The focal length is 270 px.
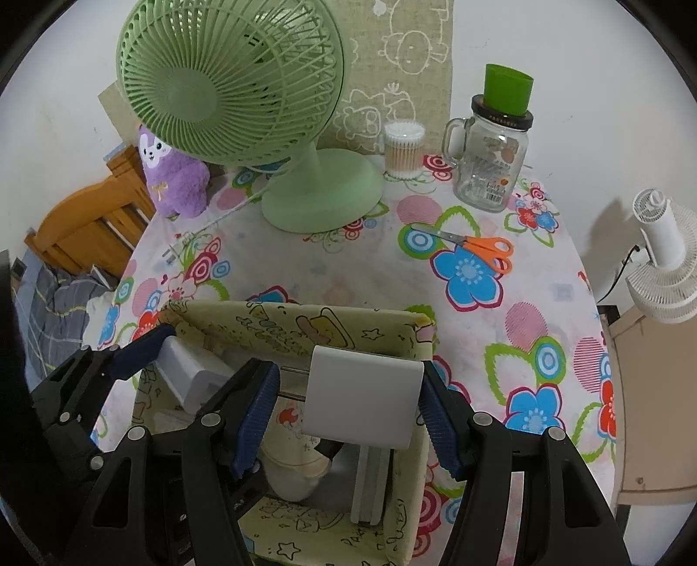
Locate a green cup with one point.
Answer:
(507, 91)

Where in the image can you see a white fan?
[667, 261]

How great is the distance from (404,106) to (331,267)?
271 millimetres

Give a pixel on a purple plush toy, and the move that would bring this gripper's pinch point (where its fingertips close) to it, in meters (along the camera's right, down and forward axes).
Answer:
(174,183), offset (-0.265, -0.213, 0.194)

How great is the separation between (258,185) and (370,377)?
391 mm

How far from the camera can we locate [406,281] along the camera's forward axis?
0.271m

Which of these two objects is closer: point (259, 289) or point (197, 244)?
point (259, 289)

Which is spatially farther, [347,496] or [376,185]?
[376,185]

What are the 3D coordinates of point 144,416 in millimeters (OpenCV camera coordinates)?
(-148, 87, 142)

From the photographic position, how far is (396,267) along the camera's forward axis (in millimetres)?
281

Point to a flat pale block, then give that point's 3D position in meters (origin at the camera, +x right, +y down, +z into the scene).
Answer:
(370,488), at (0.016, 0.124, 0.143)

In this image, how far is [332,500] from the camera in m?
0.175

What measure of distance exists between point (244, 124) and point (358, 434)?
20.9cm

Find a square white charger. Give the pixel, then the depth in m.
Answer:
(364, 396), 0.098 m

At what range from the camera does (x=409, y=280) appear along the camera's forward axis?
0.271 m

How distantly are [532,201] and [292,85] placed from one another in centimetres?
35.5

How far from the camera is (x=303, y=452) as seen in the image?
17.2cm

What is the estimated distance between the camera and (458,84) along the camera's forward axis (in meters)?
0.267

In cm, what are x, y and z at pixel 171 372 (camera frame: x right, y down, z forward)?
(-10.1, 4.3, 12.7)

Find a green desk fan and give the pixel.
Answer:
(244,109)

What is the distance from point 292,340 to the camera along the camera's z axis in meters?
0.191

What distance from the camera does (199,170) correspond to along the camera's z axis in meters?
0.336
